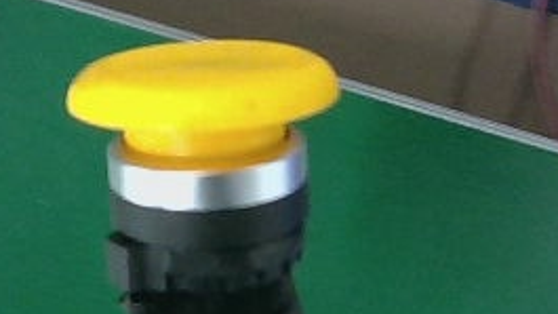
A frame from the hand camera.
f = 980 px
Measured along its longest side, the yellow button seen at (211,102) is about 38 millimetres.
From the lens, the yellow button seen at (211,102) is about 132 millimetres away.
